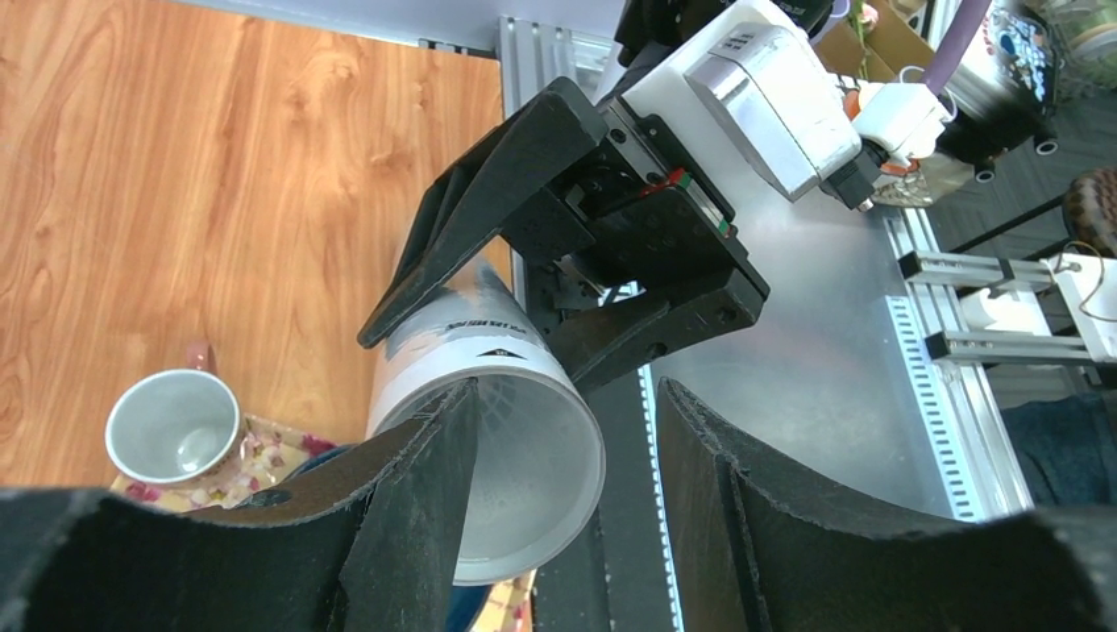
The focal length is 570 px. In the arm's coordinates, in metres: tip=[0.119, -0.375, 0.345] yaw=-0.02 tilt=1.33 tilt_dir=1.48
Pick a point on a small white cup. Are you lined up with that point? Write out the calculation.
Small white cup: pixel (173, 431)
Spot straight below the gripper: (560, 391)
Error right in the picture ≈ -0.193 m
Error up in the picture ≈ 0.042 m (as if seen from straight overhead; perspective puts the point's pixel below the landing spot)
Picture right, in the arm's axes = (cos(yaw), sin(yaw)) = (cos(-0.02), sin(-0.02)) = (1.000, -0.020)
Picture up, in the arm's axes = (-sin(yaw), cos(yaw)) = (0.020, 1.000)
Move = error right * picture right + error up * picture up = -0.193 * (1.000, -0.020) + 0.042 * (0.020, 1.000) = (-0.192, 0.046) m
New position = tip + move = (0.119, -0.375) + (-0.192, 0.046) = (-0.073, -0.329) m
Length of the move = sqrt((-0.192)^2 + 0.046^2) = 0.197 m
Lined up (within 0.02 m)? 0.197 >= 0.02, so no
